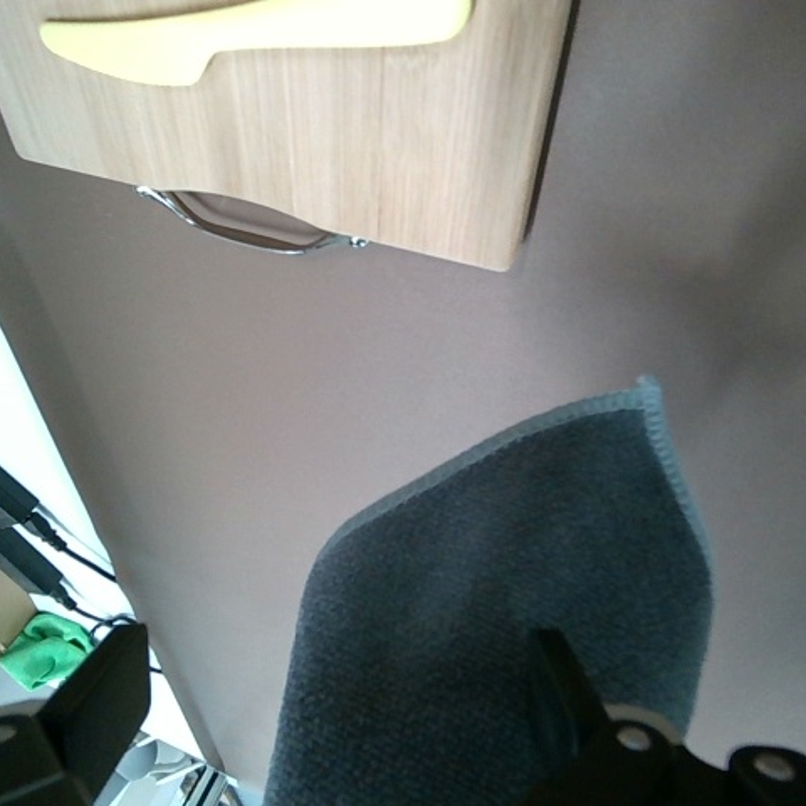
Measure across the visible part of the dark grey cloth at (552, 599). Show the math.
True size ≈ 10.9 cm
Endpoints: (285, 693), (705, 547)
Apparent size = √((705 − 285)² + (693 − 547)²) = 445 px
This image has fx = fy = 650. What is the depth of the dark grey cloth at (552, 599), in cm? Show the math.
Depth = focal length × true size / apparent size = 650 × 10.9 / 445 = 15.9 cm
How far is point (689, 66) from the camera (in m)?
0.190
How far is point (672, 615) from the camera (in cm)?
15.4
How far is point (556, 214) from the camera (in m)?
0.234
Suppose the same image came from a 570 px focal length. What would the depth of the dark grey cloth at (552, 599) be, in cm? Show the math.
Depth = focal length × true size / apparent size = 570 × 10.9 / 445 = 14.0 cm
